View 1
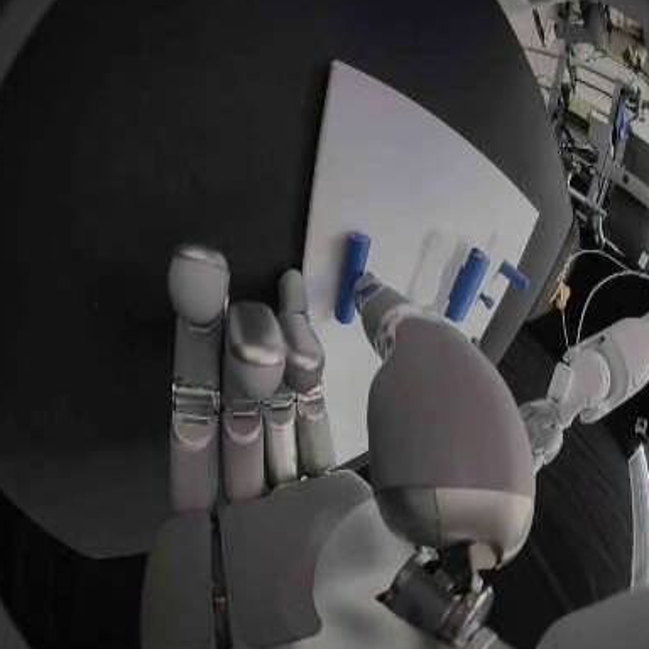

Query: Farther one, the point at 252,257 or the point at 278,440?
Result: The point at 252,257.
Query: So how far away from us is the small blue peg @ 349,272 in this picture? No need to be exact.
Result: ~14 centimeters.
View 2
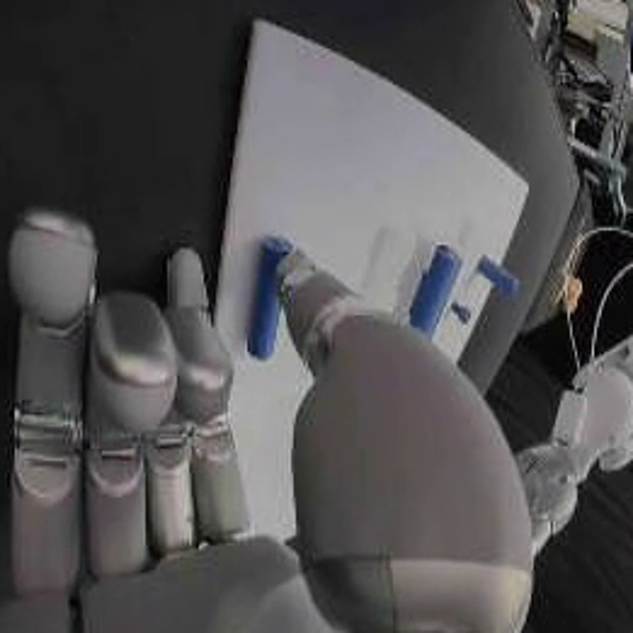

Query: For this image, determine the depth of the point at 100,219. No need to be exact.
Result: ~10 centimeters.
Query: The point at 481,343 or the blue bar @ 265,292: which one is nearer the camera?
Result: The blue bar @ 265,292.
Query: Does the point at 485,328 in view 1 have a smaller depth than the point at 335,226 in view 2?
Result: No.
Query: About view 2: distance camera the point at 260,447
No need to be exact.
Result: ~23 centimeters.
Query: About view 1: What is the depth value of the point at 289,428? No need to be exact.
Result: ~11 centimeters.
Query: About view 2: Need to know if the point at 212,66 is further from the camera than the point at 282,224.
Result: No.
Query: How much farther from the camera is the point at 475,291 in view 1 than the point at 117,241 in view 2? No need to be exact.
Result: 8 centimeters.
